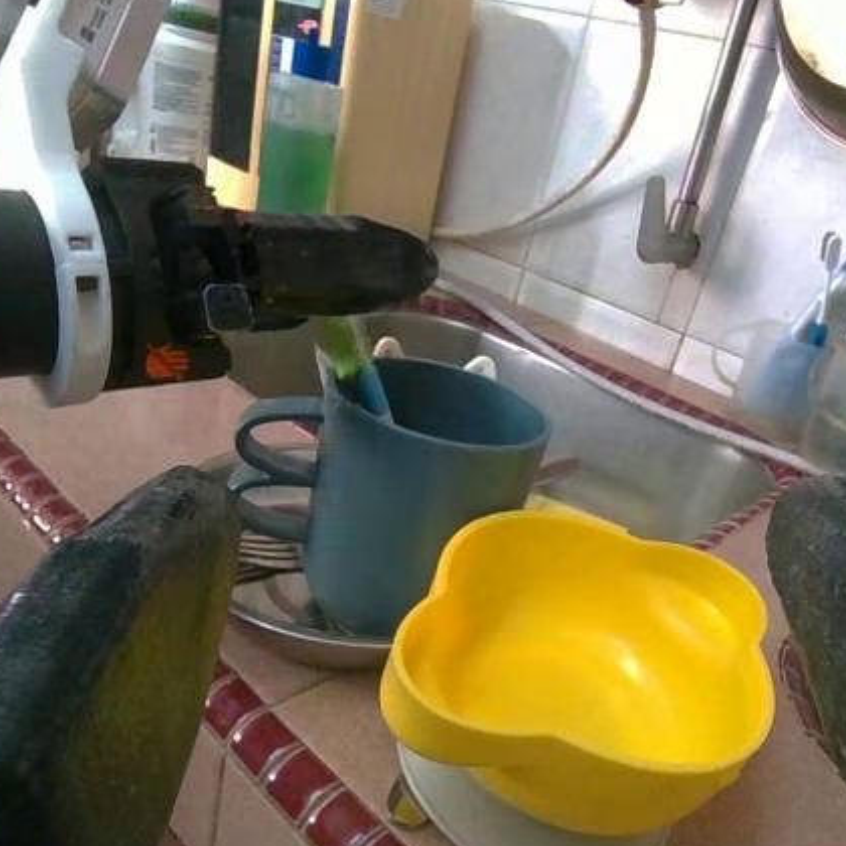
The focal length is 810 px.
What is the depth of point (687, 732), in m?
0.261
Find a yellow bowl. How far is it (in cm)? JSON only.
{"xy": [585, 663], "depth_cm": 28.3}
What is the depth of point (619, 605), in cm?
29.1
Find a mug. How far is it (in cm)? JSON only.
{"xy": [411, 484], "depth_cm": 27.1}
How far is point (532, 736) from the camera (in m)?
0.201
